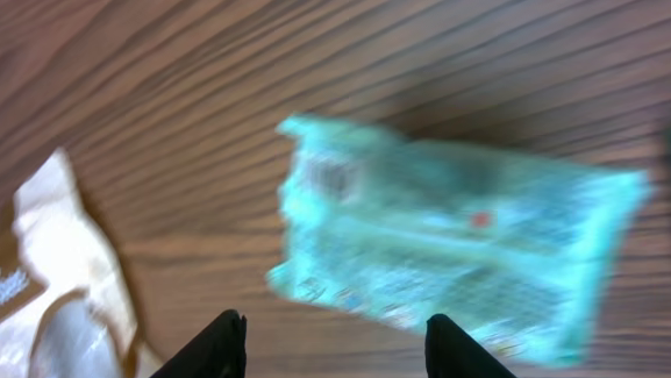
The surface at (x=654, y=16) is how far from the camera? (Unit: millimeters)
about 122 millimeters
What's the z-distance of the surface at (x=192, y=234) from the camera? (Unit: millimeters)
about 197 millimeters
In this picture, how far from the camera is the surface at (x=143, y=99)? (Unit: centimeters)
about 19.0 centimeters
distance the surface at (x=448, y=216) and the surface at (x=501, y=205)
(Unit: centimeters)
about 1.9 centimeters
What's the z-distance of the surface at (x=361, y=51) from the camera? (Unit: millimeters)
about 153 millimeters
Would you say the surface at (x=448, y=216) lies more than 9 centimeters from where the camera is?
yes
